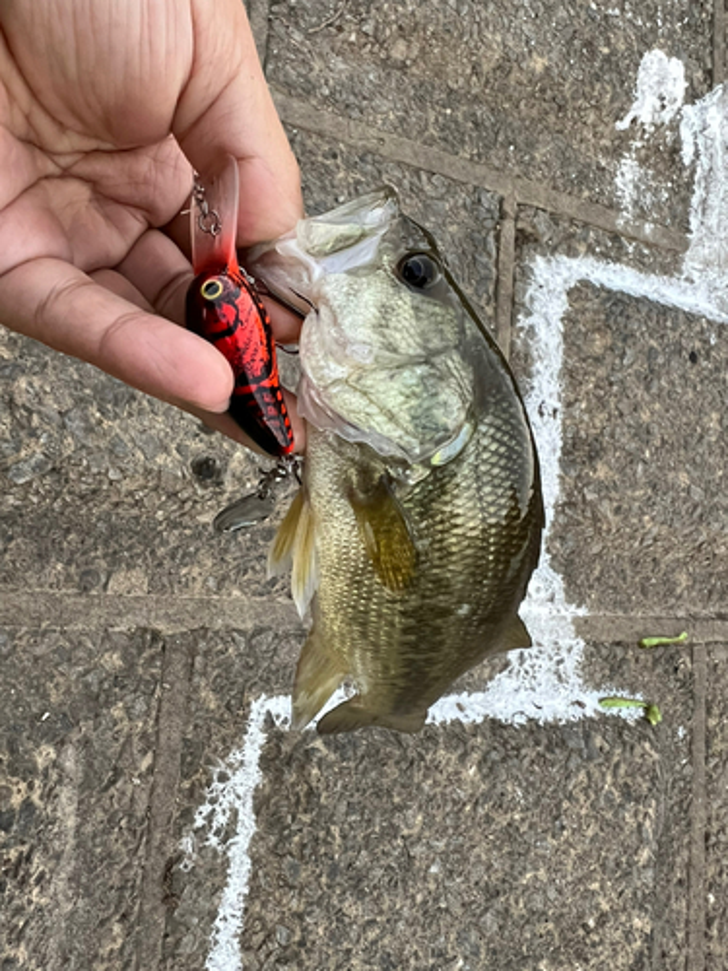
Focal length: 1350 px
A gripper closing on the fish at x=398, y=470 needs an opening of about 0.068 metres.
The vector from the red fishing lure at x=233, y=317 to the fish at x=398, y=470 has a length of 0.073 metres.
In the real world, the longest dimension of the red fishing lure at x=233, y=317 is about 0.072 metres.
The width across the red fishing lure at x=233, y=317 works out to 0.020 metres.
